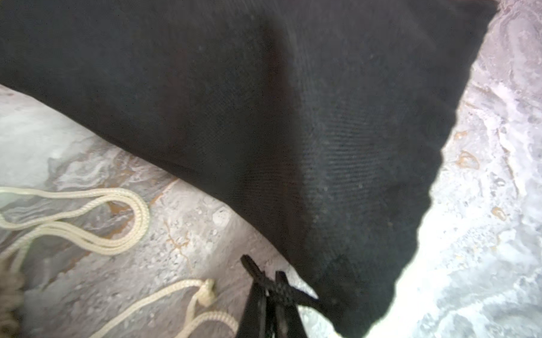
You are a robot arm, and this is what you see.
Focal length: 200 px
[request] Tell me the distance from the viewpoint to point column 483, row 86. No need to be exact. Answer in a sentence.
[reply] Seen from the camera, point column 483, row 86 lies at a depth of 16 cm.
[request] Tell me how far into the scene point column 184, row 299 sits, measured from the camera. No need to be exact. Answer in a sentence.
[reply] The camera is separated from point column 184, row 299 by 11 cm.
[request] How far is point column 160, row 227 from me, looking through this camera? No need to be exact. Answer in a sentence.
[reply] From the viewpoint of this photo, point column 160, row 227 is 12 cm away.
[request] Please verify whether the lens is less than 10 cm from point column 166, row 220. Return a boolean.
[reply] False
[request] What's the camera's distance to point column 461, row 291? No need to be exact. Answer in a sentence.
[reply] Point column 461, row 291 appears at a camera distance of 11 cm.
[request] Measure point column 483, row 86 to point column 55, row 34, straight line. No need to be exact. Answer in a sentence.
[reply] From point column 483, row 86 to point column 55, row 34 it is 28 cm.
[request] camera to point column 55, row 34 distance pls
No need to be exact. Answer in a sentence.
[reply] The camera sees point column 55, row 34 at a depth of 10 cm.
[request] Find the distance between point column 498, row 303 and the camera. No need to be exact. Answer in a sentence.
[reply] The camera sees point column 498, row 303 at a depth of 11 cm.
